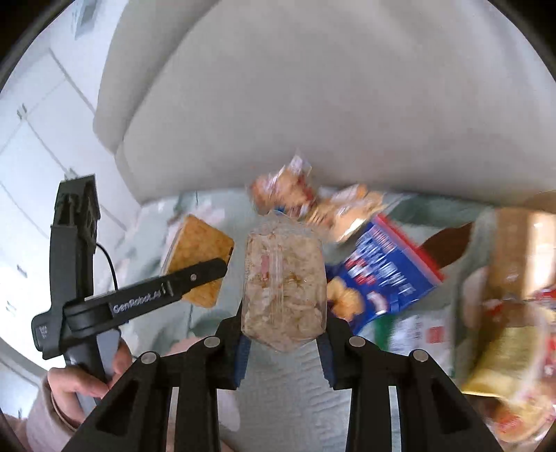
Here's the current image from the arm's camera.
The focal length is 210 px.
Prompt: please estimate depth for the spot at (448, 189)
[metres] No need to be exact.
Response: 0.19

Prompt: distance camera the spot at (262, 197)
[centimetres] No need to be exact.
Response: 28

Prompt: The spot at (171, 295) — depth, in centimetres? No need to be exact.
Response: 14

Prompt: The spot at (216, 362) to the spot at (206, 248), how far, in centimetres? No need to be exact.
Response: 12

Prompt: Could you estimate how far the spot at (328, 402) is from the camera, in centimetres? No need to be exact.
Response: 14

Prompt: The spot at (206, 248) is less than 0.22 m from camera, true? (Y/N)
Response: Y

